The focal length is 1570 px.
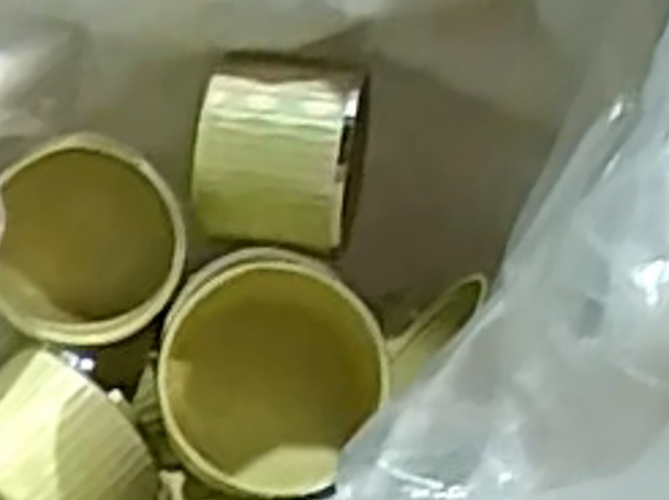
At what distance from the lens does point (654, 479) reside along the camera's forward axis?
0.54m

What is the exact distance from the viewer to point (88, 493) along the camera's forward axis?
817 mm

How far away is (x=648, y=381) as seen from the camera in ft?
1.92

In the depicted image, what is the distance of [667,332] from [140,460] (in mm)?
346

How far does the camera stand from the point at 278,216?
33.15 inches

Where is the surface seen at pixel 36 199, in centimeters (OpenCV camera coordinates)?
(-16.1, -2.8, 84.5)

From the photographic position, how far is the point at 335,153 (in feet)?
2.70

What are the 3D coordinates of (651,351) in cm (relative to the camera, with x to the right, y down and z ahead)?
(11.4, 3.7, 58.2)

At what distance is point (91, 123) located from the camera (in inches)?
34.88

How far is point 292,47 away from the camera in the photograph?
85.8 centimetres

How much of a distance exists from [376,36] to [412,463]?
26.6 cm

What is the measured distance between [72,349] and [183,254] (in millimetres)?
78

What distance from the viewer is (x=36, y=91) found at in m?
0.87

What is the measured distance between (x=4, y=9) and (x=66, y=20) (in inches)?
1.41

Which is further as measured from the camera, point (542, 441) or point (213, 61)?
point (213, 61)

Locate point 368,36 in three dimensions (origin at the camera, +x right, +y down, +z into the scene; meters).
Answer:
(0.017, -0.110, 0.832)

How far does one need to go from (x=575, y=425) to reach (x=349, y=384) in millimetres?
175

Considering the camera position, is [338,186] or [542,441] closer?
[542,441]

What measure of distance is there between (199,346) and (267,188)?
103 mm

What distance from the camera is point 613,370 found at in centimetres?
59.8
